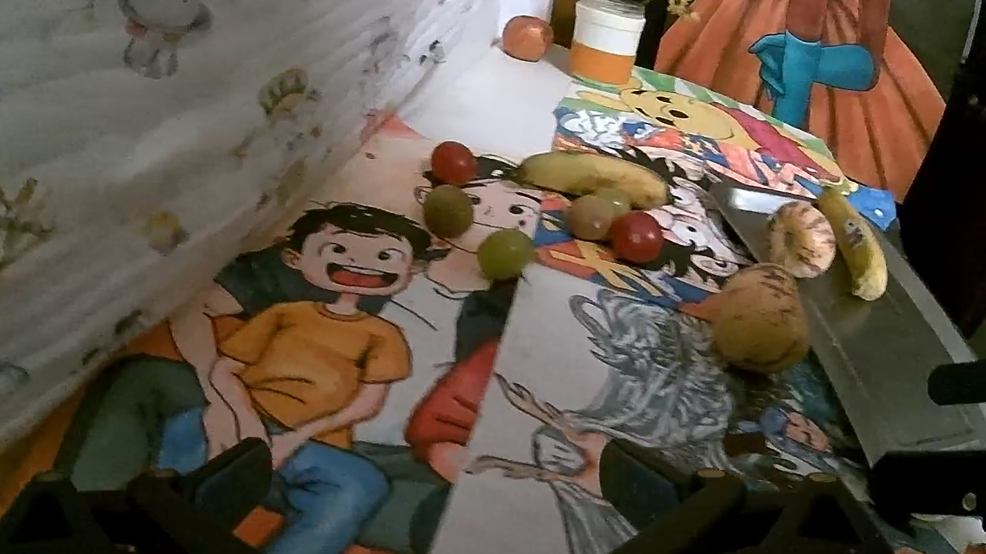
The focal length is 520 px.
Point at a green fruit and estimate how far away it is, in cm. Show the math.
Position in the image: (448, 207)
Edge pixels: (448, 185), (448, 238)
Size in the image = 238 - 185 = 53 px
Actual size: about 3.0 cm
Depth = focal length * actual size / size in the image = 520 * 3.0 / 53 = 29.4 cm
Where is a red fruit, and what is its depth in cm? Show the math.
Position in the image: (637, 236)
Edge pixels: (625, 215), (647, 262)
Size in the image = sqrt((647 - 625)^2 + (262 - 215)^2) = 52 px
Actual size: about 2.9 cm
Depth = focal length * actual size / size in the image = 520 * 2.9 / 52 = 29.0 cm
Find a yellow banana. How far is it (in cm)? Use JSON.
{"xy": [567, 173], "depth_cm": 32.4}
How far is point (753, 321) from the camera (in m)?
0.204
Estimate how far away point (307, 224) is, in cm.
27.4
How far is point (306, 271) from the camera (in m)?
0.249
